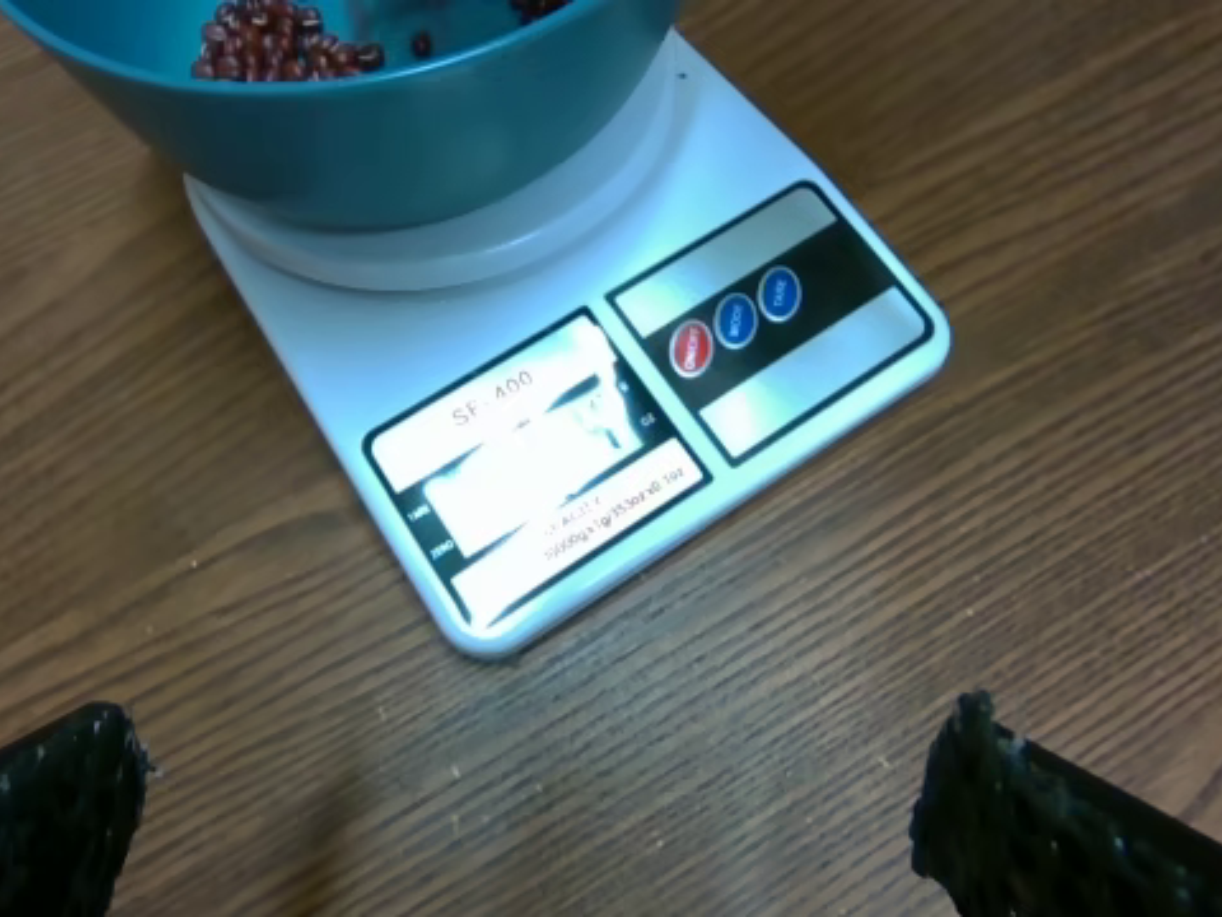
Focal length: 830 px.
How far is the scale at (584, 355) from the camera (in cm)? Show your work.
Physical span ≈ 14.9 cm
Opposite edges: (323, 432), (793, 146)
Apparent span = √((793 − 323)² + (432 − 146)²) = 550 px
Depth = focal length × physical span ÷ apparent span = 830 × 14.9 ÷ 550 = 22.5 cm
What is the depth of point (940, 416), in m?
0.22
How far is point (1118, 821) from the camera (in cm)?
6.8
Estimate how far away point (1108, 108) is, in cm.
25.7
